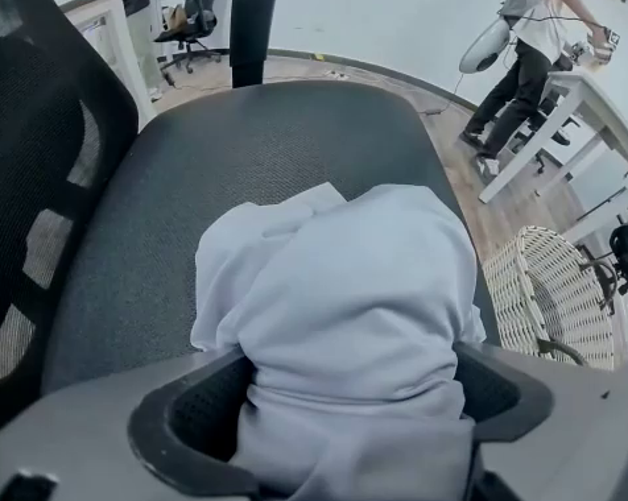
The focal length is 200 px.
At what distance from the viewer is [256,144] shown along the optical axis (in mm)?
195

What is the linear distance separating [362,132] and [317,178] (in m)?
0.084

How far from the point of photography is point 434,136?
3.442 ft

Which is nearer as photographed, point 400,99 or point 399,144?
point 399,144

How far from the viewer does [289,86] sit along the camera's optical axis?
224 mm

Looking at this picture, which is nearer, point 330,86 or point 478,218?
point 330,86

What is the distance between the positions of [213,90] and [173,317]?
1.747 metres

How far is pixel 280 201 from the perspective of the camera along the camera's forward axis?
167 mm

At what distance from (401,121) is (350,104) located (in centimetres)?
6.8

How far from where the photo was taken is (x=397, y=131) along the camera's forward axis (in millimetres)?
196

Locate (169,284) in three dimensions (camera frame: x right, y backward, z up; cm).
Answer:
(-11.4, -14.4, -2.6)

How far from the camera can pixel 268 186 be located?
17.4cm

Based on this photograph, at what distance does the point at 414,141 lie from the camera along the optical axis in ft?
0.636

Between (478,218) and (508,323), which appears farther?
(478,218)

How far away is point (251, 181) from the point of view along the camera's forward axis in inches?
7.00

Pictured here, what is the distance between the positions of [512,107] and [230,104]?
1356 mm

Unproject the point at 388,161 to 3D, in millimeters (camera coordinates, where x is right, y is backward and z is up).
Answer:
(73, -180, 91)

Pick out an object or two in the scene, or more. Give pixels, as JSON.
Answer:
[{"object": "clothes", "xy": [338, 292]}]
